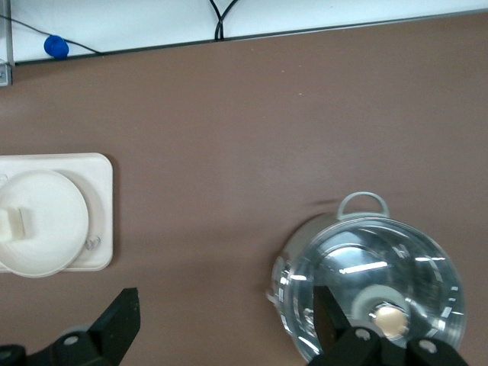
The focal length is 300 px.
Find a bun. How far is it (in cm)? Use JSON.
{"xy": [16, 223], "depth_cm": 56.4}
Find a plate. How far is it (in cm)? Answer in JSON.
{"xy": [59, 229], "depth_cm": 56.2}
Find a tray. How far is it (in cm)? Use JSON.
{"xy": [103, 191], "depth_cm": 56.5}
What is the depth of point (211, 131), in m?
0.56
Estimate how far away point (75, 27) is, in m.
0.59
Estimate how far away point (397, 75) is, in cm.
55.1
